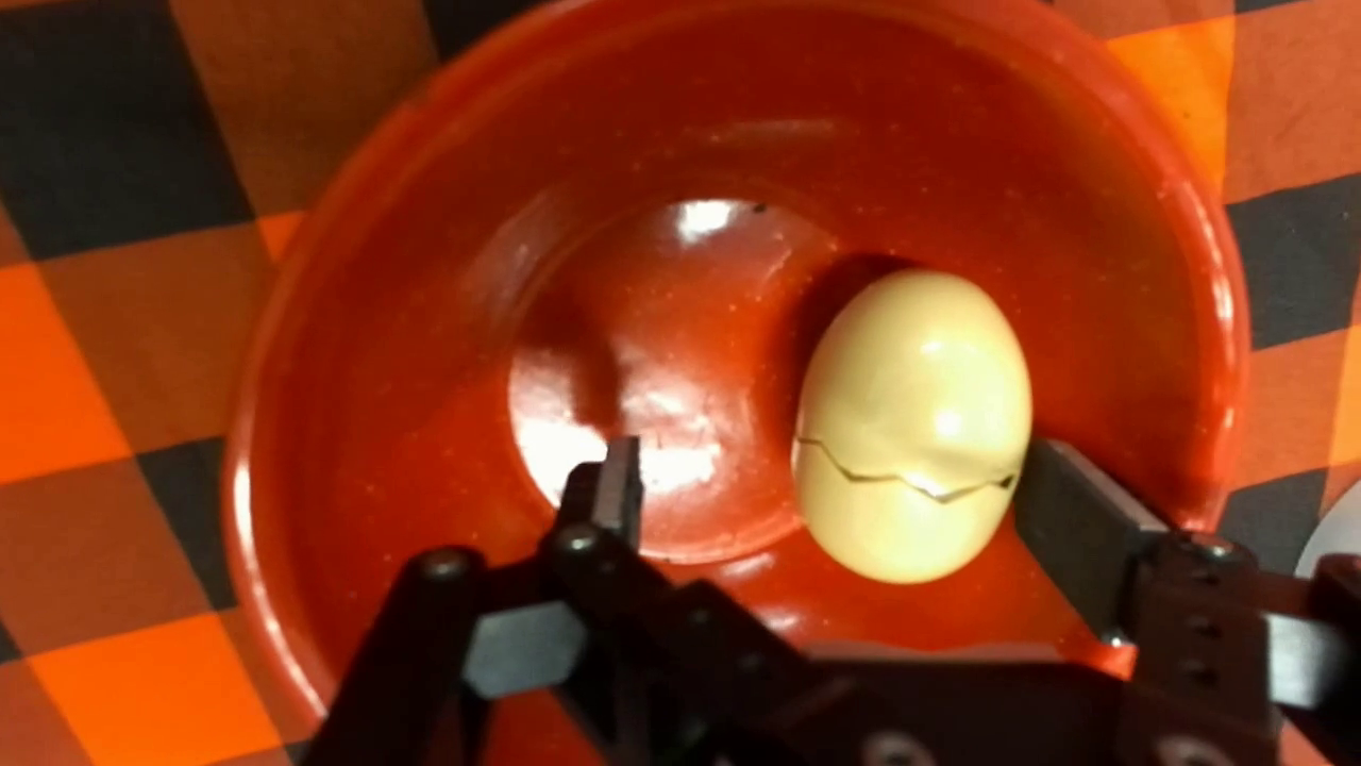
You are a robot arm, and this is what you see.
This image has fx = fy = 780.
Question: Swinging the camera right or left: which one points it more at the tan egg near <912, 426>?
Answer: right

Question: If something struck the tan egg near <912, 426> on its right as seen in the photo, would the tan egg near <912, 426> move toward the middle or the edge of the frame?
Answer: the middle

